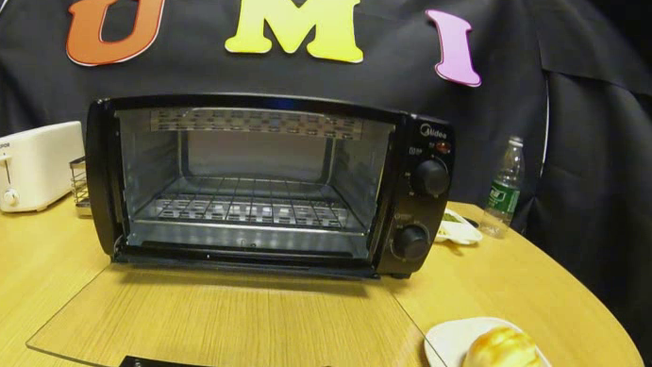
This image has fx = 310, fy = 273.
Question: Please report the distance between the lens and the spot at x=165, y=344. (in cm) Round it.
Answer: 17 cm

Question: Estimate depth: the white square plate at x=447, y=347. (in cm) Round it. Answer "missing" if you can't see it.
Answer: 22 cm

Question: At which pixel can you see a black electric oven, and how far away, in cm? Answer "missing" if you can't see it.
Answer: x=263, y=182, 48 cm

